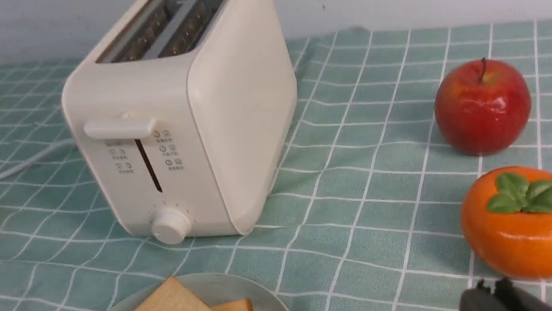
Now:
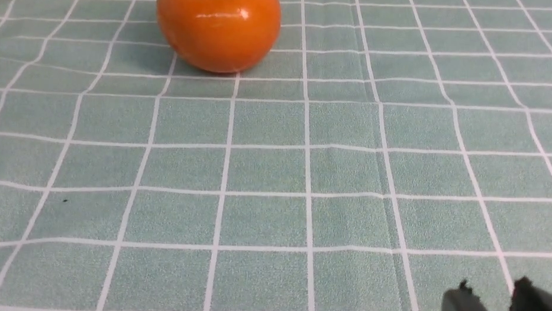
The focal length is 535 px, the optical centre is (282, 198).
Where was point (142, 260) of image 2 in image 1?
out of view
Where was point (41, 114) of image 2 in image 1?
out of view
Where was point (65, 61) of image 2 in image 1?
[371, 254]
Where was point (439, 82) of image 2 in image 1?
out of view
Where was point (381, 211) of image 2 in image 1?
out of view
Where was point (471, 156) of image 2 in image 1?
out of view
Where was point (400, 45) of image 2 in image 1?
out of view
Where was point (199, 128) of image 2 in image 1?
out of view
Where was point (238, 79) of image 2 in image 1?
[543, 285]
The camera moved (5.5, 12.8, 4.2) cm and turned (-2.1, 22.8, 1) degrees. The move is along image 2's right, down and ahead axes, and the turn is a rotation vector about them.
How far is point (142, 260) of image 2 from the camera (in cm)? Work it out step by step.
Match in image 1: out of view, so can't triangulate
Depth ≈ 26.2 cm
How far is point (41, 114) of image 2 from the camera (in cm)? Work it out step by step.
Match in image 1: out of view, so can't triangulate
Depth ≈ 33.9 cm
